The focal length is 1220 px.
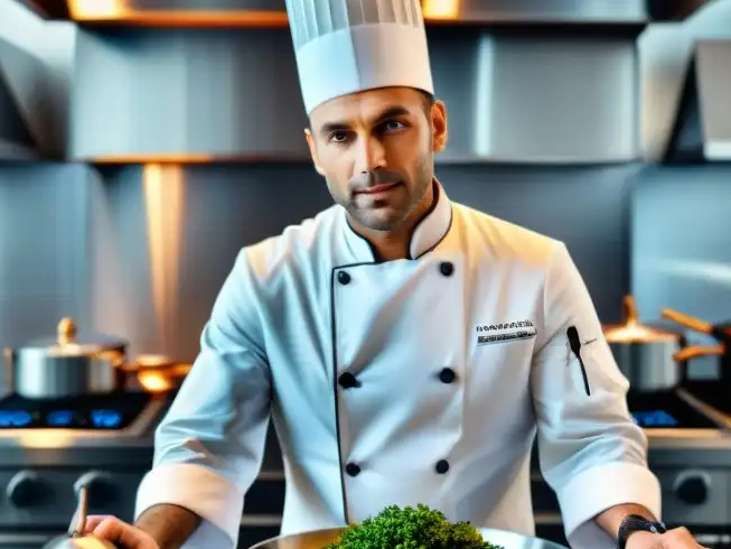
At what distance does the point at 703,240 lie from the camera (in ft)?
12.0

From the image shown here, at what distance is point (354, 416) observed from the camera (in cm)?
219

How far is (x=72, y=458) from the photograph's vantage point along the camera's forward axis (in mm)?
2929

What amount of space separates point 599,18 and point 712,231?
0.80 m

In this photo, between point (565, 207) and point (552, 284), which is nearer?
point (552, 284)

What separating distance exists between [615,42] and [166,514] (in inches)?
85.3

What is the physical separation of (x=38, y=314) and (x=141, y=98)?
2.38 feet

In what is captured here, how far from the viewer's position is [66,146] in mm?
3692

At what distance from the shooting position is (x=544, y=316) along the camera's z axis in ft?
7.19

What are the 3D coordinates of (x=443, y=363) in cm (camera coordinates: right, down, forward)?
(14, 16, 217)

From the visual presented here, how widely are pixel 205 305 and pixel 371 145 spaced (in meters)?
1.84

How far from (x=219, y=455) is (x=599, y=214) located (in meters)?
1.85

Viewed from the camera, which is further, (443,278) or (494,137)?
(494,137)

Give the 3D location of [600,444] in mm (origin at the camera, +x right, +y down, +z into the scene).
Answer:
(390, 282, 2019)

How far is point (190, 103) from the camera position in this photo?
3519mm

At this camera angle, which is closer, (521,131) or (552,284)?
(552,284)

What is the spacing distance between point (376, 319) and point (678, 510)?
113 centimetres

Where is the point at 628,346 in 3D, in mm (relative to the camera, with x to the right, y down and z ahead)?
(693, 190, 3207)

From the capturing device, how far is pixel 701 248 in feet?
12.0

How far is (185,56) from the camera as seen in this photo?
3524 mm

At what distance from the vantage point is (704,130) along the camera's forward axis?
3.34 meters
